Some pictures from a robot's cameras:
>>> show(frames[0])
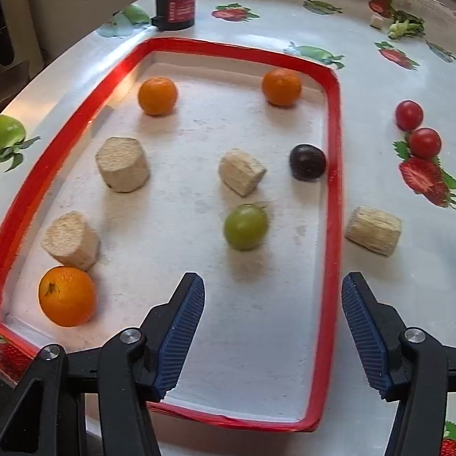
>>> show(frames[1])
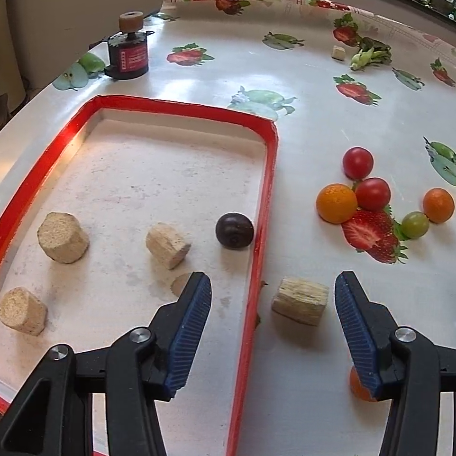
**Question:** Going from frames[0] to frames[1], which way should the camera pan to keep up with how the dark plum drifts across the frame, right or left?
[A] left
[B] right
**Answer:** A

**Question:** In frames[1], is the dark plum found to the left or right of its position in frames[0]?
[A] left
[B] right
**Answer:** A

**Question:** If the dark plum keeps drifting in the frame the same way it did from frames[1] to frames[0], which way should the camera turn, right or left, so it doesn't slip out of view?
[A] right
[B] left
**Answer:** A

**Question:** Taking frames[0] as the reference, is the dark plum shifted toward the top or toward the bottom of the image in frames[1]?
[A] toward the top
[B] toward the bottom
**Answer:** B

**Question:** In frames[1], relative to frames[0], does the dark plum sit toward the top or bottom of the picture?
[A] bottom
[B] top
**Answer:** A

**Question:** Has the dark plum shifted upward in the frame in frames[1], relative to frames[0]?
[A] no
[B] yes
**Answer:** A

